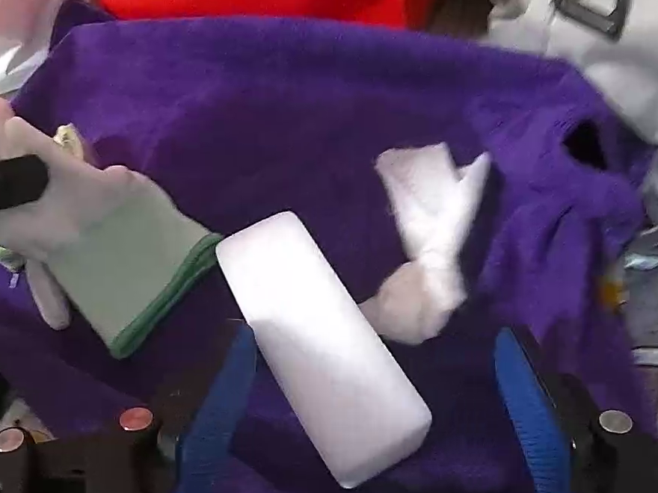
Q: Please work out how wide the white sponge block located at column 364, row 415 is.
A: 3.1 cm
